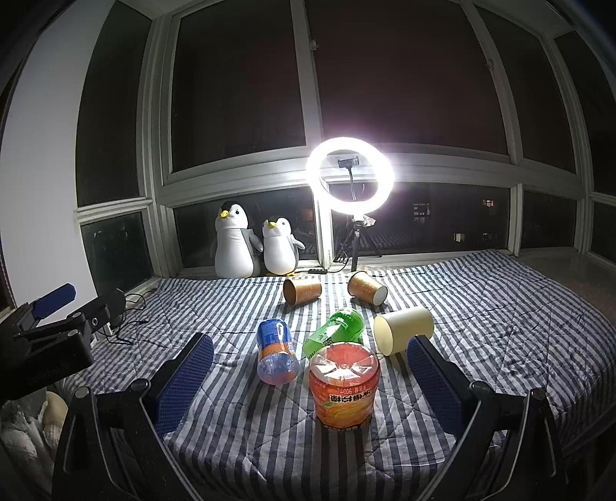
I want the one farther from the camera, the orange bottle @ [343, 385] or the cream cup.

cream cup

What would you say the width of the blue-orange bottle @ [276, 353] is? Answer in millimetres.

58

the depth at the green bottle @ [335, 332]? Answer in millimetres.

394

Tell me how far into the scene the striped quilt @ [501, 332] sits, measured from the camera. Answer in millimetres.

371

